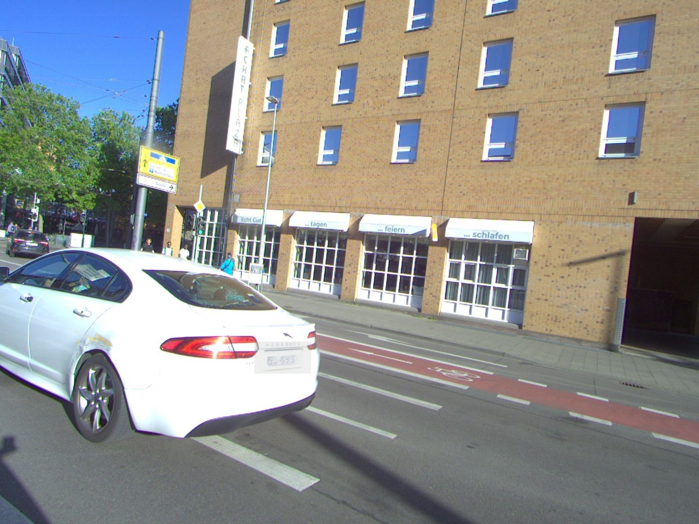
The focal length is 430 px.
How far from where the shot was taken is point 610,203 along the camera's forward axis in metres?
14.7

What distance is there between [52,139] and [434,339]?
200ft

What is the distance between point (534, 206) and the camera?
15.8 meters

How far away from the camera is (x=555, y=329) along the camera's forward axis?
1518cm

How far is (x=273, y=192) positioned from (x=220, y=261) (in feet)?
17.2

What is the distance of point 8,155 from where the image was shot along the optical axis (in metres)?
52.9

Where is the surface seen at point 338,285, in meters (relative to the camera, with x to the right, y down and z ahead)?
(-0.52, 1.05, 19.93)

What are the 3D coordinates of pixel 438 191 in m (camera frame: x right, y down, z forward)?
(3.60, -2.73, 17.64)

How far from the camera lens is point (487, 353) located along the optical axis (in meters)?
11.7

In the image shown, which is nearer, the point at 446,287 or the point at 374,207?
the point at 446,287

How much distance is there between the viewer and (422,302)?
1791cm

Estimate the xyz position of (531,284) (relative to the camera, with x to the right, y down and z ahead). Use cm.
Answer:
(652, 79, 1567)

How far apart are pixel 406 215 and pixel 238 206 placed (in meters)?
9.72

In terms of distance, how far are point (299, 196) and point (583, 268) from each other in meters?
12.6

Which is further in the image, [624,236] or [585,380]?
[624,236]

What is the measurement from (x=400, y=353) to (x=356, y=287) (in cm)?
973

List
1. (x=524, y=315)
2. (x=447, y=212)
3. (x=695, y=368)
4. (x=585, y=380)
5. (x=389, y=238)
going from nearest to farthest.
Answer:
(x=585, y=380)
(x=695, y=368)
(x=524, y=315)
(x=447, y=212)
(x=389, y=238)

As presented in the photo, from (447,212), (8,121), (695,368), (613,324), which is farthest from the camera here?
(8,121)

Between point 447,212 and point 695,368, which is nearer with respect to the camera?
point 695,368

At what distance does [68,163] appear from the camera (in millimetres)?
60130

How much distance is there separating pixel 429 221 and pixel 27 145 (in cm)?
6404

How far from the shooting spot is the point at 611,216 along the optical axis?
14625 mm

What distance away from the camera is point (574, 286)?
49.2 feet
